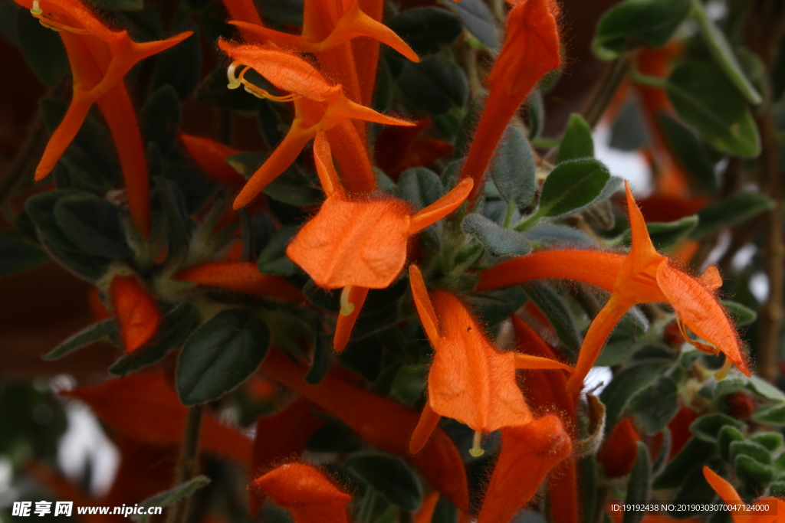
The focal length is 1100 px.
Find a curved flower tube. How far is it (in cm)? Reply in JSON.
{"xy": [632, 291], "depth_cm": 24.8}
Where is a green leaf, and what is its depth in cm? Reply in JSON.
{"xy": [221, 355], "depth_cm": 29.6}
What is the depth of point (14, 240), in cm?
37.2
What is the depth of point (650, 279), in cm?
24.5
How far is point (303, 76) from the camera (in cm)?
24.4
